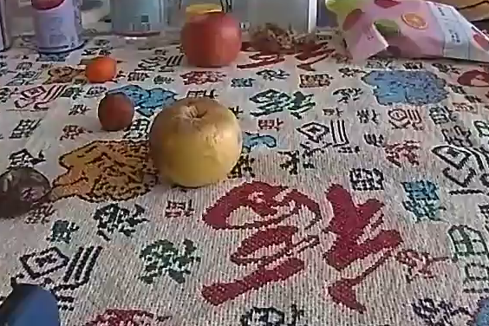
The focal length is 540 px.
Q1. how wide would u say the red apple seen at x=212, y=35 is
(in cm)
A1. Close to 6.7 centimeters.

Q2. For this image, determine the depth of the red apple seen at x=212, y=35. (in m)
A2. Roughly 0.569 meters.

